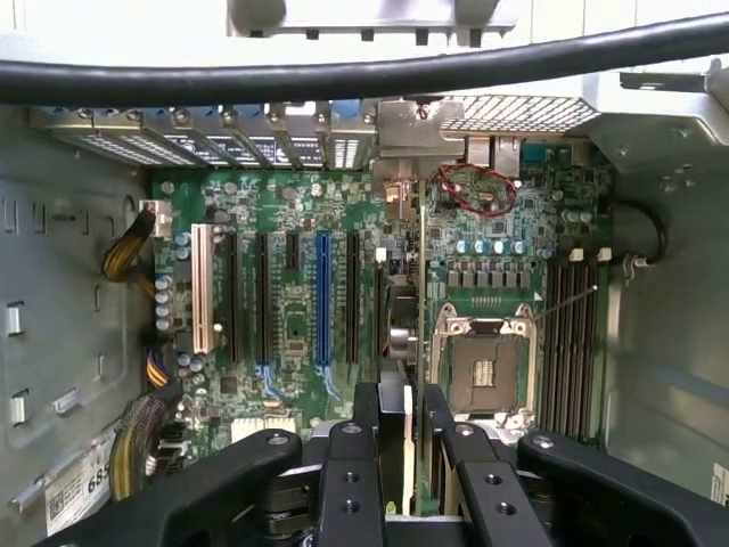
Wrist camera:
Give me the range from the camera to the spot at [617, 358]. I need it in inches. approximately 12.5 inches
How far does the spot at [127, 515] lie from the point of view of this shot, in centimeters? approximately 7.5 centimeters
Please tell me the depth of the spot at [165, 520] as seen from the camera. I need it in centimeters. approximately 7.4 centimeters
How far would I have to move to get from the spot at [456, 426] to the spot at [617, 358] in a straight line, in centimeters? approximately 25.5 centimeters
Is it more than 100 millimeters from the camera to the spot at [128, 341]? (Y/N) Y
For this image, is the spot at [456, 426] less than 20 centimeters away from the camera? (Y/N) Y
